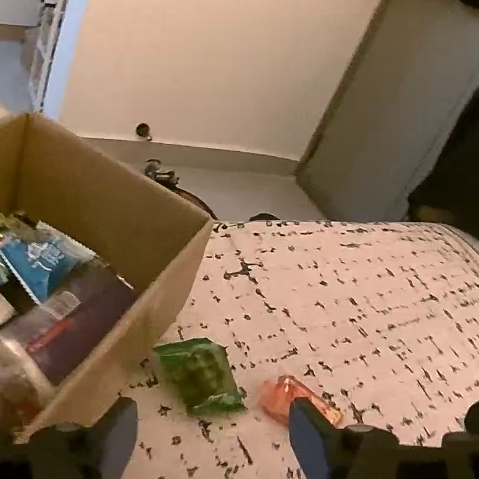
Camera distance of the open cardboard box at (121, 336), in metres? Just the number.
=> 0.18
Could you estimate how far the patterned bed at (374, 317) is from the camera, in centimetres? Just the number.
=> 40
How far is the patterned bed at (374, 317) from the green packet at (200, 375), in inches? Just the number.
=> 8
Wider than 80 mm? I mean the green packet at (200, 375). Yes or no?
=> No
